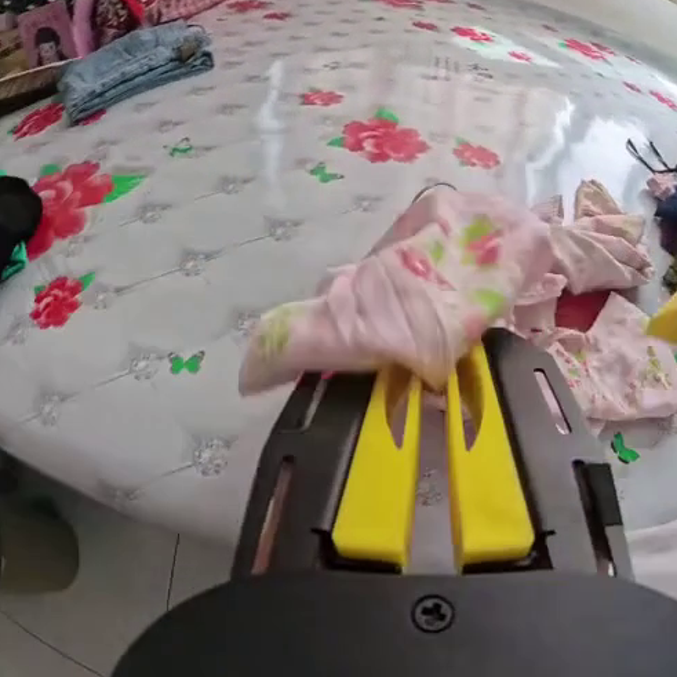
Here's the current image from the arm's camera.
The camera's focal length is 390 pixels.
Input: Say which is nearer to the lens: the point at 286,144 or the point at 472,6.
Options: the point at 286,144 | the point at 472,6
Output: the point at 286,144
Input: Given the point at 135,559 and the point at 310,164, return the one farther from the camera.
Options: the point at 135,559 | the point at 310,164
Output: the point at 135,559
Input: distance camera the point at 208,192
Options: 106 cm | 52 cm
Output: 52 cm
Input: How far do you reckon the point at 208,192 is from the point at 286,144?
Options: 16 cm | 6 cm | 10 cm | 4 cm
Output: 16 cm
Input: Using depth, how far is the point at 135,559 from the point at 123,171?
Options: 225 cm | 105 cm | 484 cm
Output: 105 cm
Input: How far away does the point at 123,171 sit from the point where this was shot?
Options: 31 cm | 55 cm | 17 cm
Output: 55 cm
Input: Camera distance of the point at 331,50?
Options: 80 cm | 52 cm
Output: 80 cm
